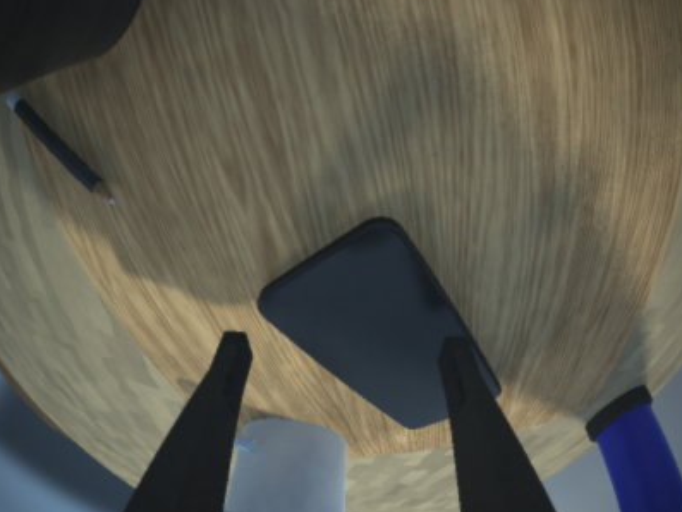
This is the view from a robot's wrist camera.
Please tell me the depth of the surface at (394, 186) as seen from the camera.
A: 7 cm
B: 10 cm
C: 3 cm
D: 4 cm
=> B
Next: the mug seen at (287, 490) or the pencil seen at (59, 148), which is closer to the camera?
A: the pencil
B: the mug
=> A
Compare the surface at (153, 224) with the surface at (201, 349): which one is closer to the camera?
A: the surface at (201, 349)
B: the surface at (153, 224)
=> B
